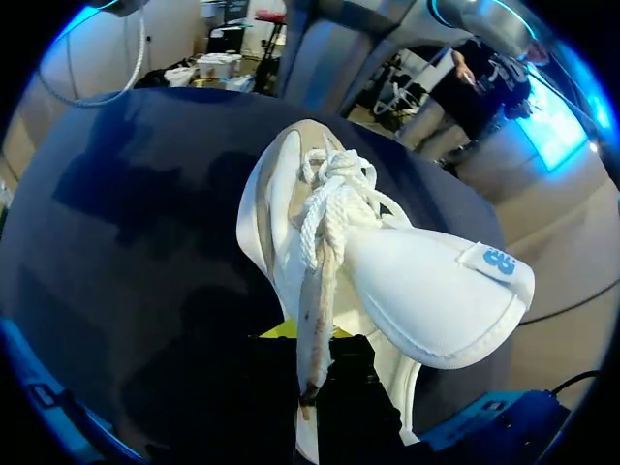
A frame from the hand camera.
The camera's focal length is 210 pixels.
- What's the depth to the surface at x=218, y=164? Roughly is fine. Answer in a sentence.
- The camera sees the surface at x=218, y=164 at a depth of 27 cm.
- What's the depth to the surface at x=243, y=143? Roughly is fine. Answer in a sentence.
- The camera sees the surface at x=243, y=143 at a depth of 30 cm.
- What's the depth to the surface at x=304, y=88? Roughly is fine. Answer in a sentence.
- The camera sees the surface at x=304, y=88 at a depth of 59 cm.
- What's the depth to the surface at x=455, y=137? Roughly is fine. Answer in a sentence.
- The camera sees the surface at x=455, y=137 at a depth of 83 cm.
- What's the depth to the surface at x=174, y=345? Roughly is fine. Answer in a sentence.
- The camera sees the surface at x=174, y=345 at a depth of 17 cm.
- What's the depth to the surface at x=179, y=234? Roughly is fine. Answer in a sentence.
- The camera sees the surface at x=179, y=234 at a depth of 21 cm.
